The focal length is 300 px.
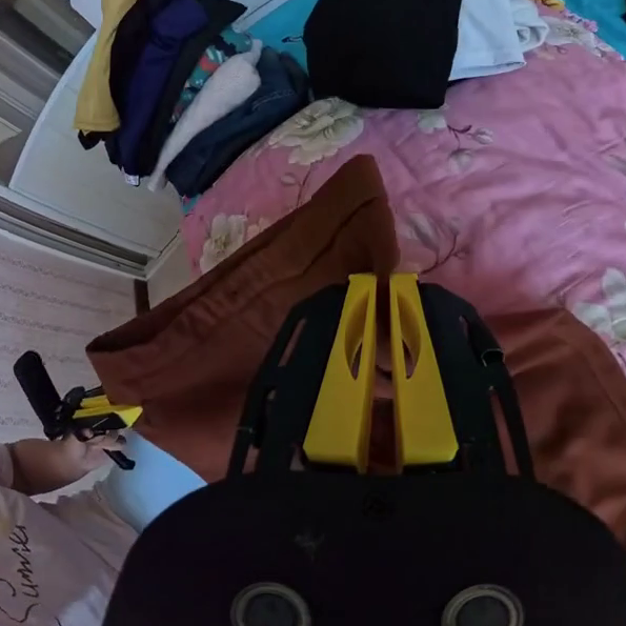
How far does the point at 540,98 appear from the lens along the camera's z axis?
22.4cm

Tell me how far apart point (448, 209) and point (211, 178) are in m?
0.414

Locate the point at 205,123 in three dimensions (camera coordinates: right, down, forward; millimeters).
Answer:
(-192, -300, 416)

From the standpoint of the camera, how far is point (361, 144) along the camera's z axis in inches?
13.58

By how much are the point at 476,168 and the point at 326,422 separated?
31.0 centimetres

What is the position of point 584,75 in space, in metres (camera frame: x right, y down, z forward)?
(0.345, -0.310, 0.191)

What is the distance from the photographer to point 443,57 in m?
0.211

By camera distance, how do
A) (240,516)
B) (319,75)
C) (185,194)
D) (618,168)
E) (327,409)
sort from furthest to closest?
(185,194)
(319,75)
(618,168)
(327,409)
(240,516)

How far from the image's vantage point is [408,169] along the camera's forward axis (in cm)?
30.4

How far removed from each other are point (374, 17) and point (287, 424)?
0.379 m

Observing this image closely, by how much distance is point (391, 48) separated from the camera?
221mm

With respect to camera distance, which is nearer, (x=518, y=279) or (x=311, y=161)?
(x=518, y=279)

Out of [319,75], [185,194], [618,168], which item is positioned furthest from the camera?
[185,194]

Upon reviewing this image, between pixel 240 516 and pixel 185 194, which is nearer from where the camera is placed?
pixel 240 516

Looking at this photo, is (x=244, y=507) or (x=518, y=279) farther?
(x=518, y=279)

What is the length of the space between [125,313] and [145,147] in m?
1.303

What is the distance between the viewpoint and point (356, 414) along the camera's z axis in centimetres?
7.0

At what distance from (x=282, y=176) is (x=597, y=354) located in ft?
1.410

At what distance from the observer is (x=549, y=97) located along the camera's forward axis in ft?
0.714

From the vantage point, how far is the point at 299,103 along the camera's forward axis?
41.4cm

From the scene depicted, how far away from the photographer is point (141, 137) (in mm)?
386

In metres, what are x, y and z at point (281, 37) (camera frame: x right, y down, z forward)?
(-0.111, -0.626, 0.504)

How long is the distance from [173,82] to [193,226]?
0.795 feet
